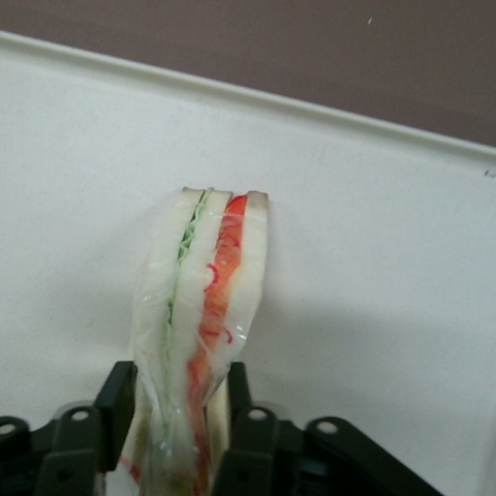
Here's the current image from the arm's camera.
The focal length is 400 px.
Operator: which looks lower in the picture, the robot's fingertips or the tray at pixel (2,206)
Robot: The robot's fingertips
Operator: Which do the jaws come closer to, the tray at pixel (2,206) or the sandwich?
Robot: The sandwich
